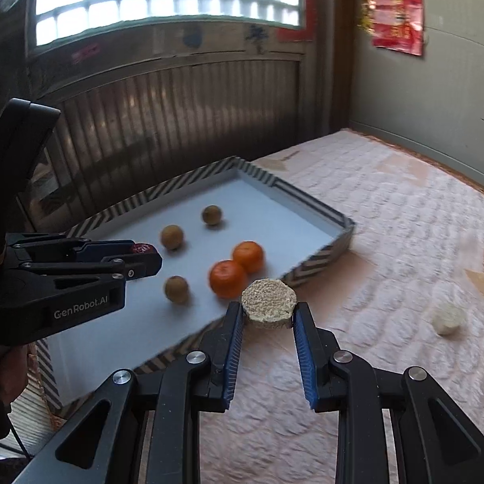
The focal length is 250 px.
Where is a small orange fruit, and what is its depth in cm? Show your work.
Location: (249, 253)
Edge pixels: (237, 244), (262, 267)
Apparent size = √((262 - 237)² + (267 - 244)²) = 34 px
True size ≈ 3.1 cm
Distance = focal length × true size / apparent size = 250 × 3.1 / 34 = 22.8 cm
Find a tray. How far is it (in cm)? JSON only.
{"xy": [302, 235], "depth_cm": 28.0}
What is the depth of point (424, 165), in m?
0.45
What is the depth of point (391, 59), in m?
0.52
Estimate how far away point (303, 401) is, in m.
0.15
